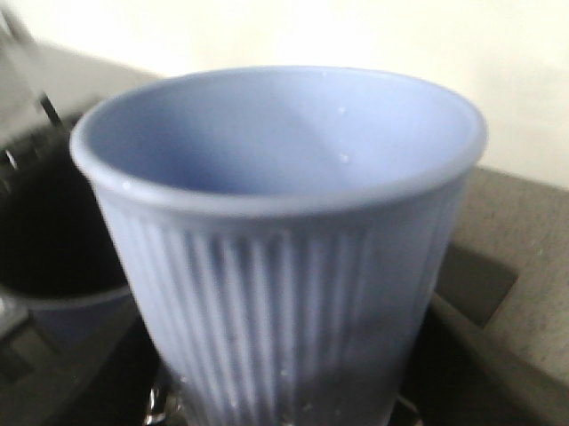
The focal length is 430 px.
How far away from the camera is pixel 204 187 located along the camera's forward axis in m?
0.12

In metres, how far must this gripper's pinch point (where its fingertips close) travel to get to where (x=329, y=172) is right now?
0.04

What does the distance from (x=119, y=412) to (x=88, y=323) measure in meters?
0.13

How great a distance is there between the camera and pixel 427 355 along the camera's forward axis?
0.276ft

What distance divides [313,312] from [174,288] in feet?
0.07

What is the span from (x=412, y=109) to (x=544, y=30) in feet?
0.98

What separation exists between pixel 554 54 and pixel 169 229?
1.201ft

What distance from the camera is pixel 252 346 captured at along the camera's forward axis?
0.07 metres

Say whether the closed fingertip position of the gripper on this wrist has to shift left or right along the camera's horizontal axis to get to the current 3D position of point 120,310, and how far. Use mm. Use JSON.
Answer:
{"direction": "left", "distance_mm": 37}

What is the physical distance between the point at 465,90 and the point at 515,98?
0.139 feet

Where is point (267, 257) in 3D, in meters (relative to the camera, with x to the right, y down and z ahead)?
(-0.003, 0.008, 0.062)

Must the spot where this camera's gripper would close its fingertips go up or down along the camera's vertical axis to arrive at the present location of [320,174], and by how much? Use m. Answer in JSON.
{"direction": "up", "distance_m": 0.040}

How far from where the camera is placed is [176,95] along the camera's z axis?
0.365 feet

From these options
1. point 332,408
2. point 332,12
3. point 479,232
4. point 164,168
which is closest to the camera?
point 332,408

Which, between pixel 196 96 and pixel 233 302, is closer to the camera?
pixel 233 302

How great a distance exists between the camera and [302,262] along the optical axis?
6.4cm

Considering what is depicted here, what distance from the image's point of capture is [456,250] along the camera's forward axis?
0.34 meters

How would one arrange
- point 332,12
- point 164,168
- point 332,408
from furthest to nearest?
point 332,12, point 164,168, point 332,408

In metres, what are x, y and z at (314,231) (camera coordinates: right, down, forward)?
(0.004, 0.004, 0.061)

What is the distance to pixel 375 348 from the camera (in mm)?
82

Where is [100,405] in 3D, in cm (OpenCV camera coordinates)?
(-2.9, 3.2, 6.9)

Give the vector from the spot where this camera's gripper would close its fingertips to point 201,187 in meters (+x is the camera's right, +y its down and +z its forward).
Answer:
(-0.024, -0.036, 0.000)

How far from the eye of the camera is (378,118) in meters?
0.11

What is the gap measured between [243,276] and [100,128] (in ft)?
0.17

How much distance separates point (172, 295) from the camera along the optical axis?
0.07m

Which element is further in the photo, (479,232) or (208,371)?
(479,232)
